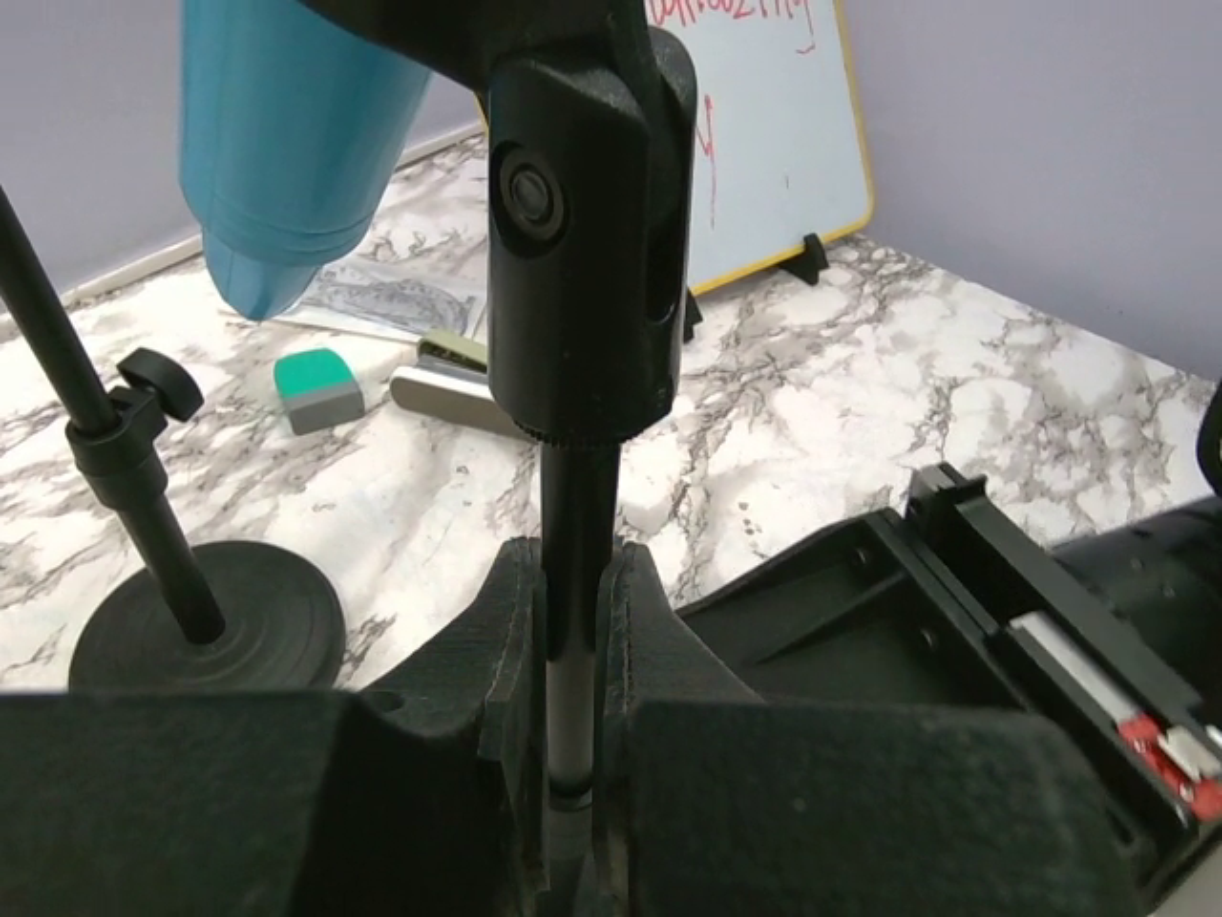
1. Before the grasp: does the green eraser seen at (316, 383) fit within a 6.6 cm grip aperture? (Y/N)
Y
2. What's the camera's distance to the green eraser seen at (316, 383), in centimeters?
44.2 cm
